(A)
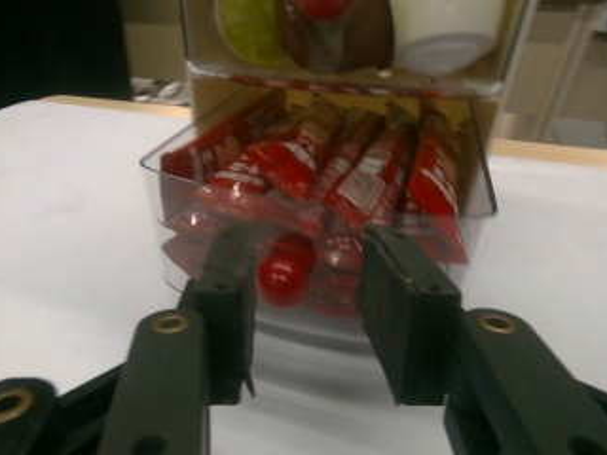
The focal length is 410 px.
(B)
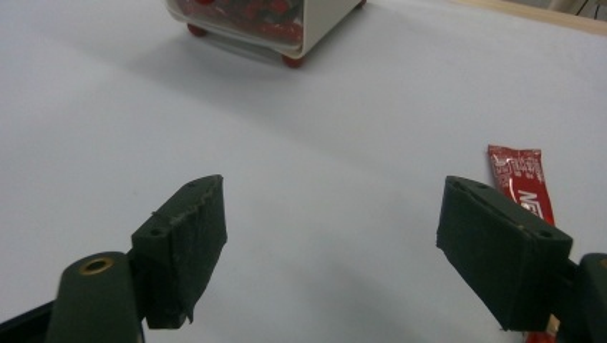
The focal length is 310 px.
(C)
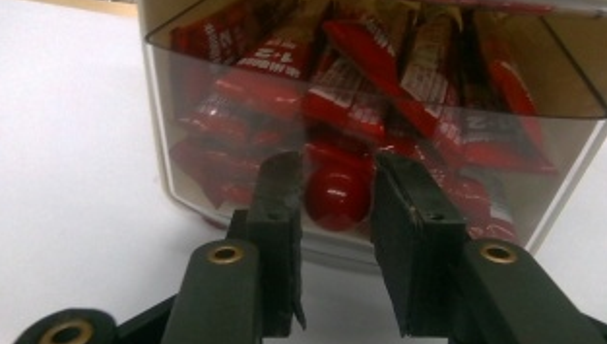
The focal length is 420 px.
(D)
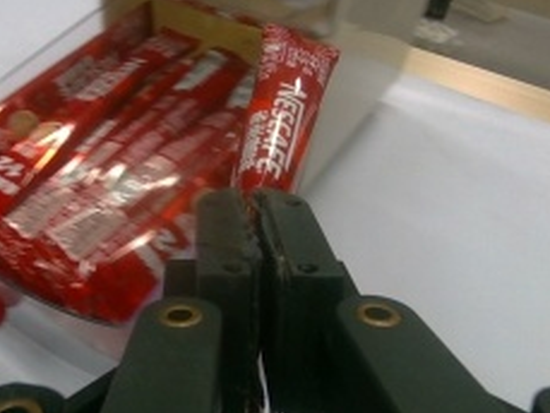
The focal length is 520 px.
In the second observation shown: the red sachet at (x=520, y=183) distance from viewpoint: 0.156 m
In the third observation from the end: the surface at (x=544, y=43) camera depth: 0.270 m
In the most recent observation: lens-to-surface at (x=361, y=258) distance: 0.268 m
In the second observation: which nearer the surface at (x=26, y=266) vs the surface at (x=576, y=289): The surface at (x=576, y=289)
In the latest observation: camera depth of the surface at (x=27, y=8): 0.413 m
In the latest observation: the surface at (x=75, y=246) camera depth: 0.174 m
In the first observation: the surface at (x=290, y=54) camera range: 0.153 m
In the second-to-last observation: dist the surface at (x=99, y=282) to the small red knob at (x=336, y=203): 0.105 m
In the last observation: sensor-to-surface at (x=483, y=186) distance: 0.325 m
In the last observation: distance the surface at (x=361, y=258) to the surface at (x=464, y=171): 0.107 m
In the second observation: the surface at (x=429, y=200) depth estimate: 0.162 m
